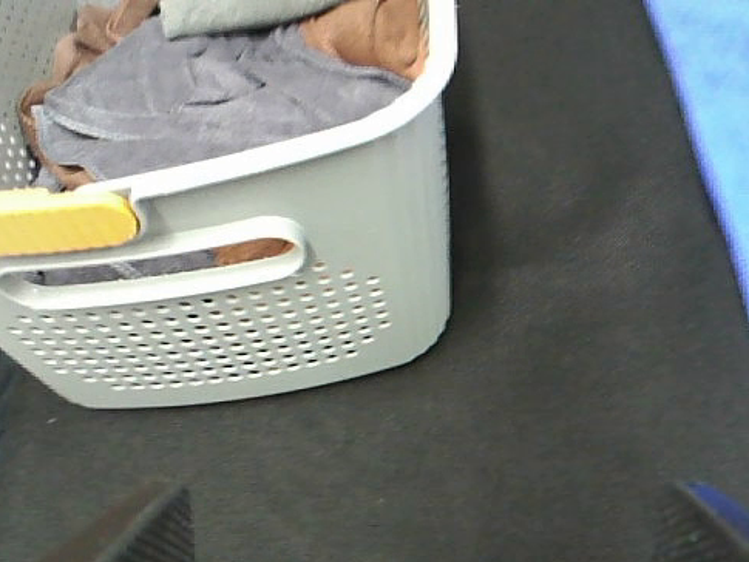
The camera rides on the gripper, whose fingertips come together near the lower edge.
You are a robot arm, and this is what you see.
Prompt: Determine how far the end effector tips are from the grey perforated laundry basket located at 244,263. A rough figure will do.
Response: around 22 centimetres

